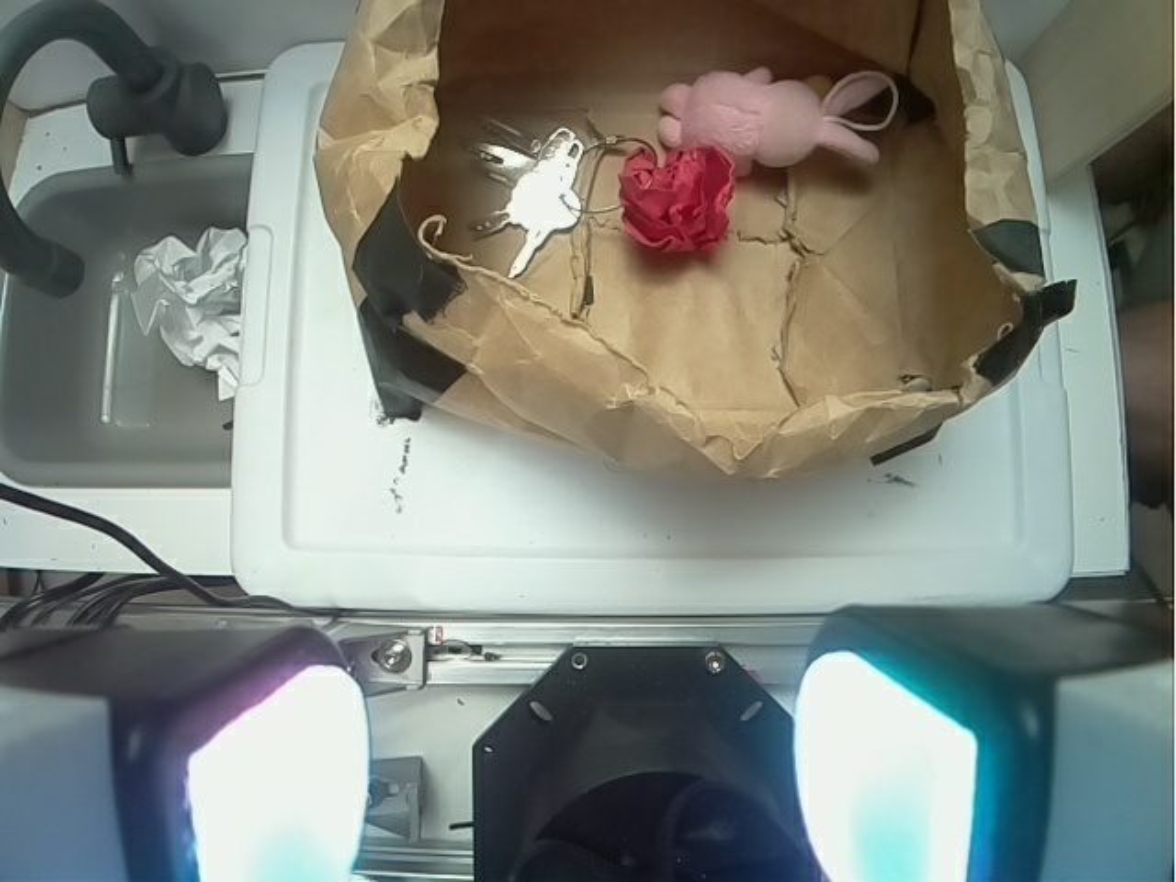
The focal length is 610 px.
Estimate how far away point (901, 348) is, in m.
0.289
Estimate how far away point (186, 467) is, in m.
0.311
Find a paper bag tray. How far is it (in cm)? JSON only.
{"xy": [605, 395], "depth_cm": 17.1}
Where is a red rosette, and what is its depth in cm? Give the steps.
Position in the image: (675, 199)
Opposite edges: (620, 200), (730, 200)
Size in the image = 730 − 620 = 110 px
Actual size ≈ 4.8 cm
Depth = focal length × actual size / size in the image = 610 × 4.8 / 110 = 26.6 cm
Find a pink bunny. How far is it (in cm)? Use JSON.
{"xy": [763, 114], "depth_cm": 26.8}
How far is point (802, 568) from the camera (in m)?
0.283
